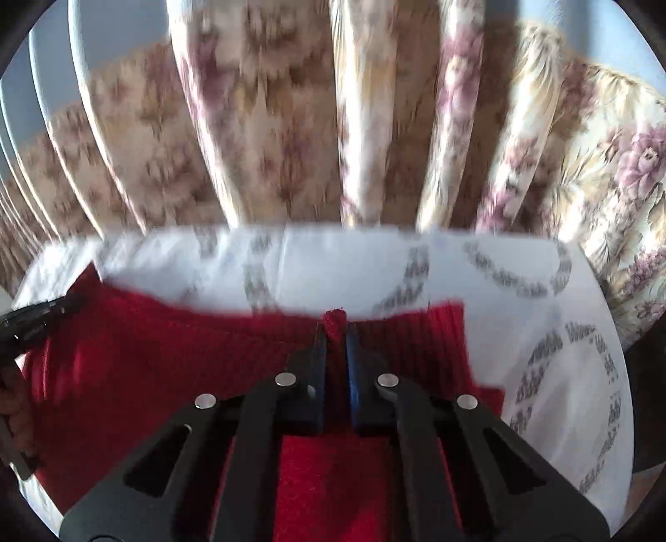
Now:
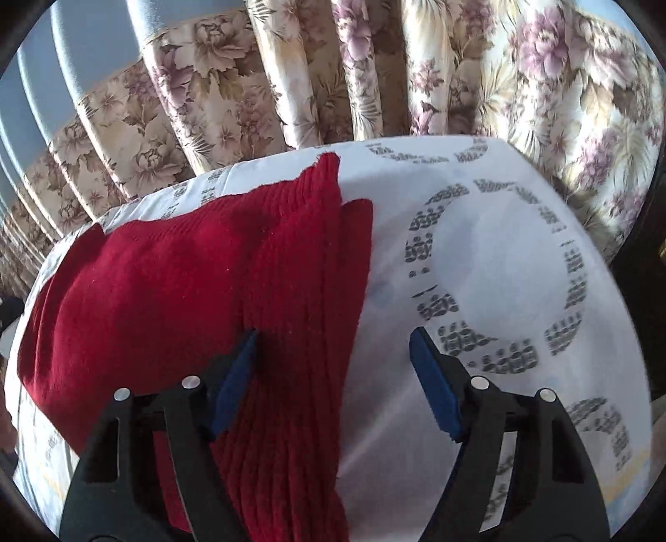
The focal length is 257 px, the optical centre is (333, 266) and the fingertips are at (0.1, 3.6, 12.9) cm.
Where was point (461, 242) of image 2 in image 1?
[554, 413]
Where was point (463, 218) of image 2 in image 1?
[557, 383]
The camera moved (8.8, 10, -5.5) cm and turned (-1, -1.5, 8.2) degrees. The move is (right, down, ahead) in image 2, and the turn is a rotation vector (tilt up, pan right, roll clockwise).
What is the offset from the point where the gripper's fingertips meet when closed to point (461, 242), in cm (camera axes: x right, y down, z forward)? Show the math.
Match in image 1: (554, 413)
Lens distortion: too large to triangulate
Depth ~ 16.7 cm
Right of the camera ~ 9.2 cm
Down from the camera ~ -1.8 cm
From the fingertips = (right, down, depth) - fingertips = (9.2, -1.8, 16.7) - (0.1, 3.6, 12.9) = (9.1, -5.4, 3.8) cm
Between the fingers? no
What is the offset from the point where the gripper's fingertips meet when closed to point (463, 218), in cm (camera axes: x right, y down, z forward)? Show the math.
Match in image 1: (557, 383)
Lens distortion: too large to triangulate
Depth ~ 17.9 cm
Right of the camera ~ 10.1 cm
Down from the camera ~ -3.7 cm
From the fingertips = (right, down, depth) - fingertips = (10.1, -3.7, 17.9) - (0.1, 3.6, 12.9) = (10.0, -7.3, 5.0) cm
Between the fingers? no
